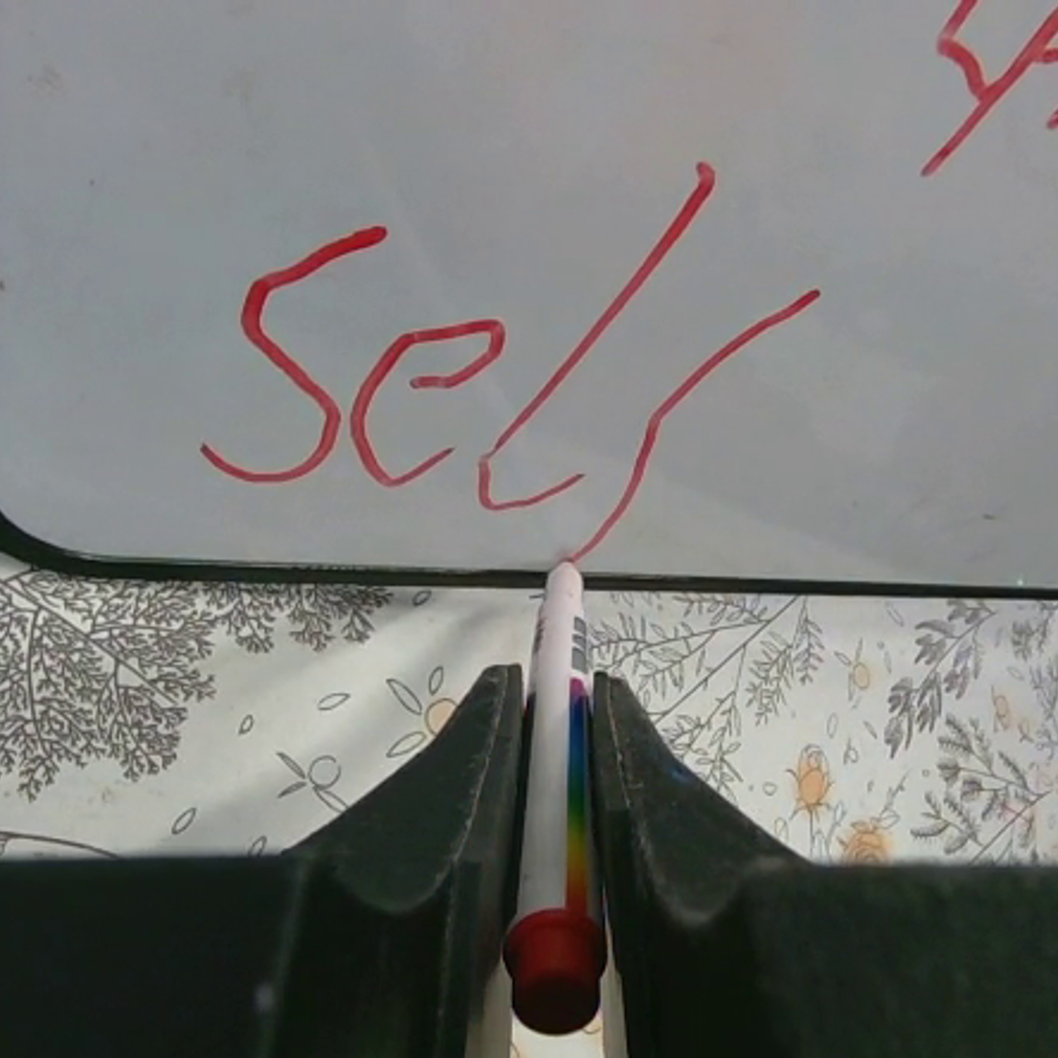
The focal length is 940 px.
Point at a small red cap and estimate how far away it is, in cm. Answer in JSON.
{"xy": [556, 947], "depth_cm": 8.8}
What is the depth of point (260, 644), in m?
0.192
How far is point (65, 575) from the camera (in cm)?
17.1
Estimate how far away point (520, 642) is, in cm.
23.5
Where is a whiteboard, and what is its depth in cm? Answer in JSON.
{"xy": [820, 291], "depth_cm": 16.7}
